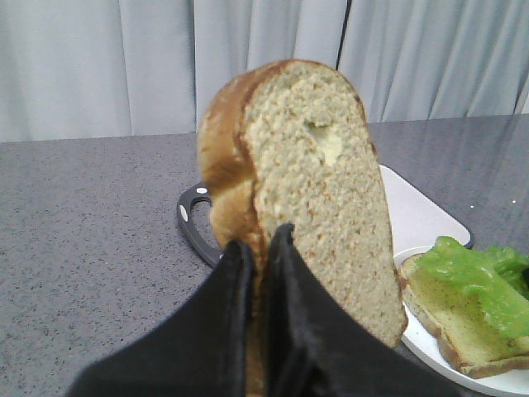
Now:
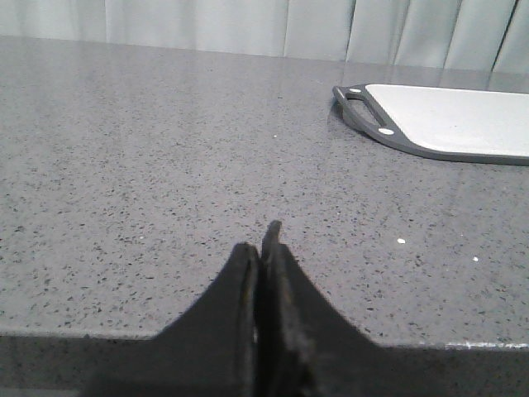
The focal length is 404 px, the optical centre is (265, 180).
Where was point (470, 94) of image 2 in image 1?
hidden
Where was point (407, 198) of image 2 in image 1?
hidden
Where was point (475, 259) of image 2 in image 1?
out of view
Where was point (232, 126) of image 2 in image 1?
[72, 284]
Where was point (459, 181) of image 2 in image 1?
hidden
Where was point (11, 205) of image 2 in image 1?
out of view
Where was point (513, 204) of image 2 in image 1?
hidden
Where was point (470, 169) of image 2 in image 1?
hidden
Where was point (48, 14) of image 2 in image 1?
out of view
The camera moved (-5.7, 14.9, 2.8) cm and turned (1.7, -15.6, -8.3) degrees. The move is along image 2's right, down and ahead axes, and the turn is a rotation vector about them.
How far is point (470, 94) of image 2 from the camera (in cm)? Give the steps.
Same point in image 1: hidden, so can't triangulate
Depth by eye ≈ 57.1 cm
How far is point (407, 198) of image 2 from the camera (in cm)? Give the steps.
Same point in image 1: hidden, so can't triangulate
Depth by eye ≈ 30.7 cm
